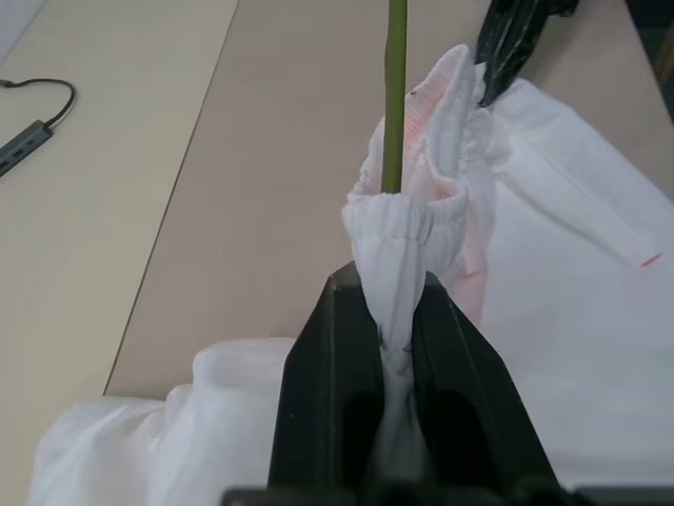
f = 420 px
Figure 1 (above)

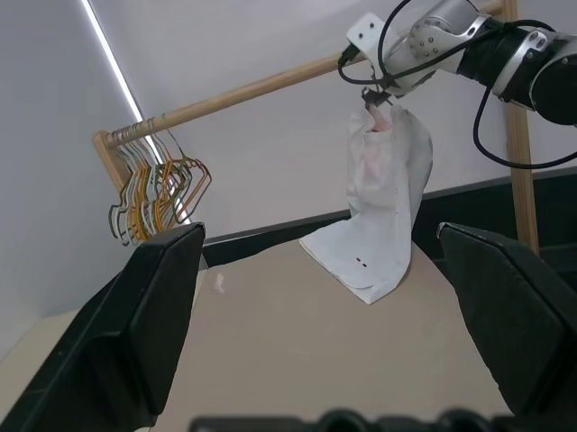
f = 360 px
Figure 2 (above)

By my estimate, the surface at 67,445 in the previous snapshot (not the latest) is 21 centimeters from the camera.
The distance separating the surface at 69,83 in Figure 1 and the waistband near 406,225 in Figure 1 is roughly 60 centimeters.
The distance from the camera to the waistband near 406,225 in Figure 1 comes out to 7 centimeters.
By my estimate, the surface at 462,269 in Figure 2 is 9 centimeters from the camera.
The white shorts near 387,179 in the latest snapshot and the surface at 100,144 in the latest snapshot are 55 centimeters apart.
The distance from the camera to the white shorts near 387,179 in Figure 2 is 57 centimeters.
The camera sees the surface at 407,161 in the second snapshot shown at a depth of 53 centimeters.
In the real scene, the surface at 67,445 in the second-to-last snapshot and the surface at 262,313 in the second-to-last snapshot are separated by 12 centimeters, point to point.
